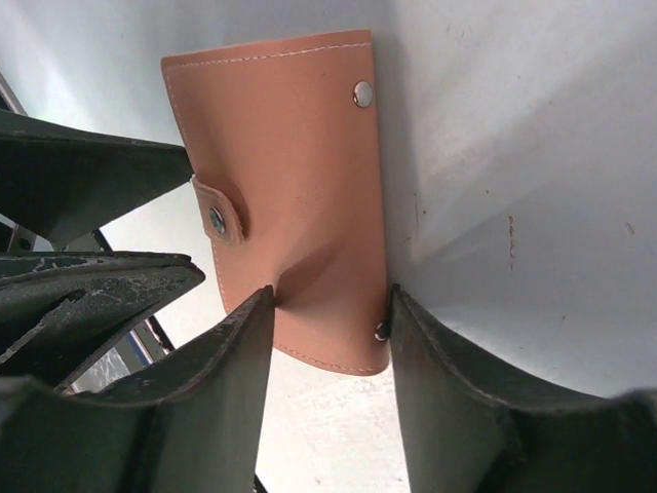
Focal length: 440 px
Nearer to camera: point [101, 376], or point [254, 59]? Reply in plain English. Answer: Of point [101, 376] and point [254, 59], the shallower in depth is point [254, 59].
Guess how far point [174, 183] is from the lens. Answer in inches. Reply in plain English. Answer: Along the camera's viewing axis, point [174, 183] is 7 inches out.
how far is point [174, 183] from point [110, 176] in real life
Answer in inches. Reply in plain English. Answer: The Euclidean distance from point [110, 176] to point [174, 183] measures 1 inch.
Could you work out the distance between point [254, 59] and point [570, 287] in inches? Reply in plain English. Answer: A straight line from point [254, 59] to point [570, 287] would be 4 inches long.
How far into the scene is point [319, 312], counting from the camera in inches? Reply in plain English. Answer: The distance from the camera to point [319, 312] is 6 inches.
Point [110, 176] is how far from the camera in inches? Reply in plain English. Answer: The distance between the lens and point [110, 176] is 7 inches.
